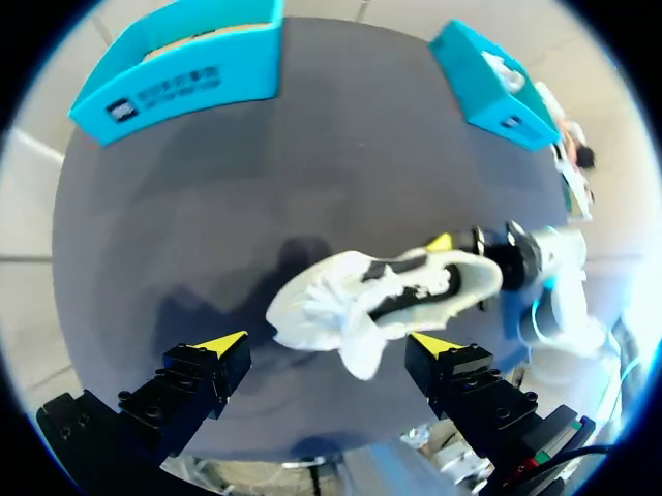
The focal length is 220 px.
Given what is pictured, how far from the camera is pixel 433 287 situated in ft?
0.913

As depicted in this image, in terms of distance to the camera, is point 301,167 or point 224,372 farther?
point 301,167

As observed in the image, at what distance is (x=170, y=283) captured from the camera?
0.249m

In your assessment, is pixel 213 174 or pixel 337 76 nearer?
pixel 213 174

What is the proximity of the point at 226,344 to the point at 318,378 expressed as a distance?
0.248 m

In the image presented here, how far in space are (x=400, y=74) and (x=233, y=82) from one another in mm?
333

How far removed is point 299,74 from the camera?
287mm

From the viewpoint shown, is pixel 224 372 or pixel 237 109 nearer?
pixel 224 372

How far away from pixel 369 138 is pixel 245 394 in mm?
439

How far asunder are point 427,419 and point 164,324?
0.512 m

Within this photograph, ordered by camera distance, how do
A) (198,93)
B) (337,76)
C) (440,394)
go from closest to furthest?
(440,394) < (198,93) < (337,76)

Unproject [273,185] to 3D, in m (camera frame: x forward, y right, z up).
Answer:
(0.280, -0.075, 0.092)

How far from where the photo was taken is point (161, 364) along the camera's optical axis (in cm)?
23.8

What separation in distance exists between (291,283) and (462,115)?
1.654ft

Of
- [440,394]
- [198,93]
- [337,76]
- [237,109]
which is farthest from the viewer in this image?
[337,76]

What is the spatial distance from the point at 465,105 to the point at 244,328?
2.005 ft

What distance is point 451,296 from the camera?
274 millimetres

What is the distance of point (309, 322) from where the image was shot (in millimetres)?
222

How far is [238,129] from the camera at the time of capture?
269mm

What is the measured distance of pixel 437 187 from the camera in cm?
32.8

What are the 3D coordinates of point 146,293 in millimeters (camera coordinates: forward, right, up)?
(240, -275, -61)

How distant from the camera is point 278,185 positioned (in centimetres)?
28.1

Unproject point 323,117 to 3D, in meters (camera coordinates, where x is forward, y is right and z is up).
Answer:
(0.294, -0.009, 0.212)
